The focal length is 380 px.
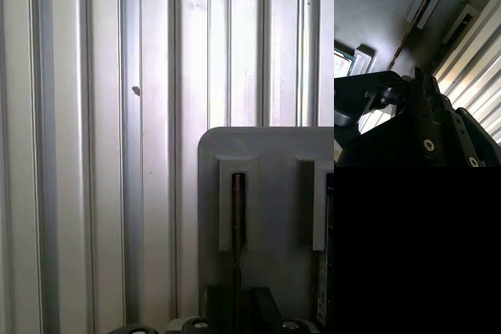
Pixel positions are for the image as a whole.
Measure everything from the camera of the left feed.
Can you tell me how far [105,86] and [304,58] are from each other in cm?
9.0

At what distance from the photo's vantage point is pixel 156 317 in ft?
0.577

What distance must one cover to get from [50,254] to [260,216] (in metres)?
0.099

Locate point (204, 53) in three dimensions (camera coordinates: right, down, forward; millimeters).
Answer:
(17, -51, 173)

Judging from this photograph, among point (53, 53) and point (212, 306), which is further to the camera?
point (53, 53)

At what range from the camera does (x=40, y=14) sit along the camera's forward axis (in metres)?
0.182

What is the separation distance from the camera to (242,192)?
14.3 cm

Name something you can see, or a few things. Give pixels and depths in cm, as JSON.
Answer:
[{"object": "ram", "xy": [237, 239], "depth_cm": 14.2}]

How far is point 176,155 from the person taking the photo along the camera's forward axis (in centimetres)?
17.4

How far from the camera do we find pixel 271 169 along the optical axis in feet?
0.524

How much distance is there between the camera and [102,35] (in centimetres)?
17.8

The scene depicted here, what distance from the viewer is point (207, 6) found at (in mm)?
172

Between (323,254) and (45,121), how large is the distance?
5.32 inches

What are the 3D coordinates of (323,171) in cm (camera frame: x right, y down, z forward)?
(5.9, 0.2, 13.8)

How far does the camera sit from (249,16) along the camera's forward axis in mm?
170

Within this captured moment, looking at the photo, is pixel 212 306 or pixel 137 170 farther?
pixel 137 170

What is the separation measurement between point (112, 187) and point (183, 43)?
2.85 inches
